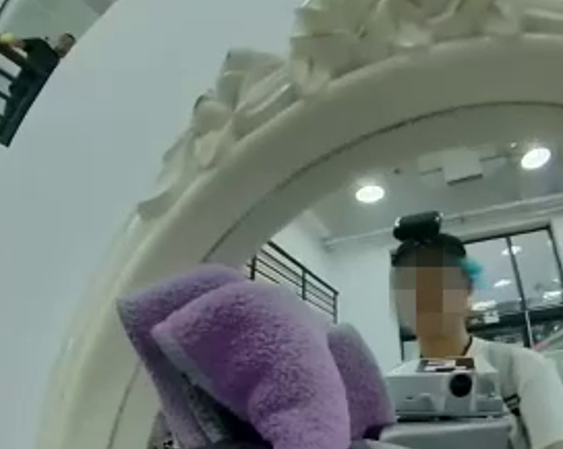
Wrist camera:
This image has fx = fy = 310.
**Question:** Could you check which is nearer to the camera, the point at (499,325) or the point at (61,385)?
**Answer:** the point at (61,385)

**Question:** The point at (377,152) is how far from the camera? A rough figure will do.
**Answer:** about 0.16 metres

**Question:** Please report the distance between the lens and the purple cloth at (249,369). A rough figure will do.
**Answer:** about 0.10 metres

